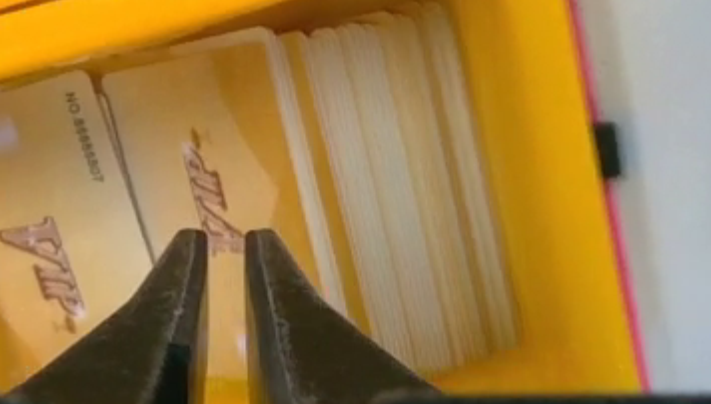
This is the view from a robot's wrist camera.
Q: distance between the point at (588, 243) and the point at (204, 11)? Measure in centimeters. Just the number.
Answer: 8.2
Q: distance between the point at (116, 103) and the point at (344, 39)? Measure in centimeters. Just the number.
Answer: 6.6
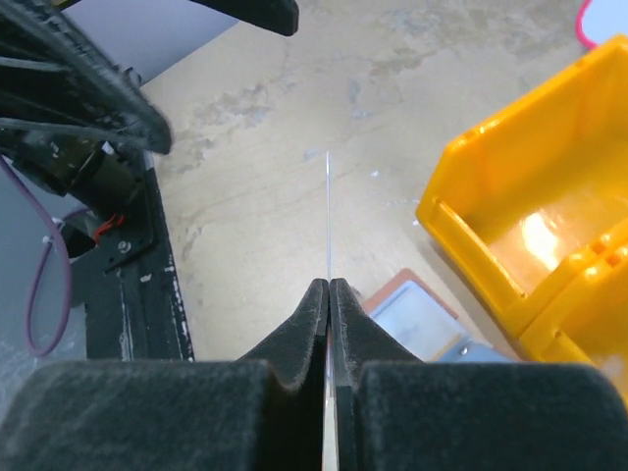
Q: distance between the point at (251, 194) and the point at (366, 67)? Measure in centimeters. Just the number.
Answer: 19.8
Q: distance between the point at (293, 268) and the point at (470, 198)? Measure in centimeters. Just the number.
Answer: 16.4
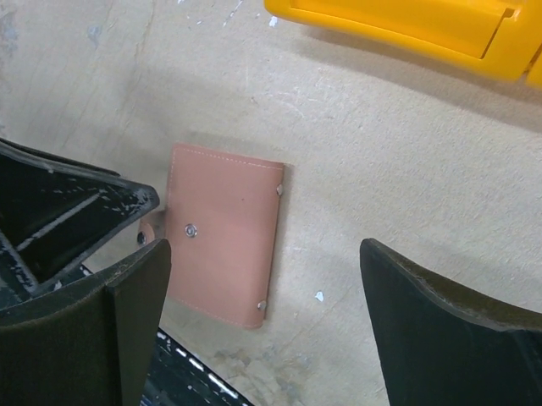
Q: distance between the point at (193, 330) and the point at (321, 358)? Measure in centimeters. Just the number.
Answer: 9.7
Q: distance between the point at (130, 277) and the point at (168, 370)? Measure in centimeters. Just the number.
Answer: 20.6
